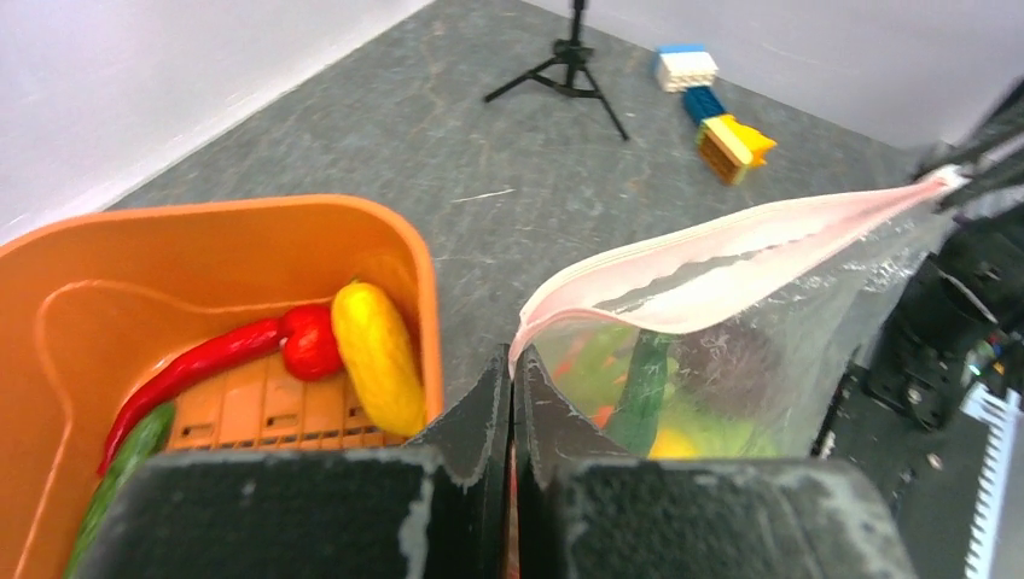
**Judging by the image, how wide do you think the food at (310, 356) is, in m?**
Something like 0.04 metres.

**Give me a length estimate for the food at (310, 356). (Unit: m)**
It's 0.06 metres long.

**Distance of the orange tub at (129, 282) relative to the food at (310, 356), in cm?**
I'd say 13 centimetres.

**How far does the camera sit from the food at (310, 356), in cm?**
Estimated at 38 centimetres.

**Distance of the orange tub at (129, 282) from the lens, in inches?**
The orange tub at (129, 282) sits about 14 inches away.

